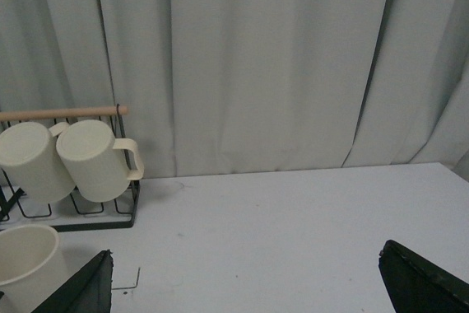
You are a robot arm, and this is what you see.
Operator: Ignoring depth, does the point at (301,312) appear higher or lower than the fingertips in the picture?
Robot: In the picture, the point at (301,312) appears lower than the fingertips.
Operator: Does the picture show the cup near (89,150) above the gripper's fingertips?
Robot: Yes.
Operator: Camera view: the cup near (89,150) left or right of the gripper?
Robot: Easy: left.
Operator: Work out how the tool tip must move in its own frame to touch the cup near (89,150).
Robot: It's 15.9 centimeters to the left, 11.0 centimeters down and 30.6 centimeters forward in the gripper's frame.
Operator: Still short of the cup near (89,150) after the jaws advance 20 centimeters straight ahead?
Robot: Yes
